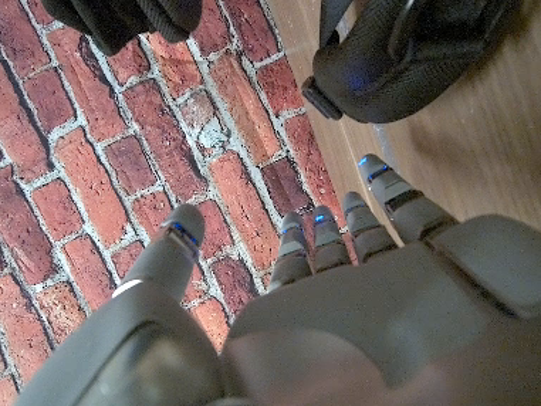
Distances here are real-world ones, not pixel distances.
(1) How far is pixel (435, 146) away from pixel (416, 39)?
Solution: ~4.0 in
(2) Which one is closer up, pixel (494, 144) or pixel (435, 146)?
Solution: pixel (494, 144)
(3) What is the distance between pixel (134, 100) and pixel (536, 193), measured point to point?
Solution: ~20.9 in
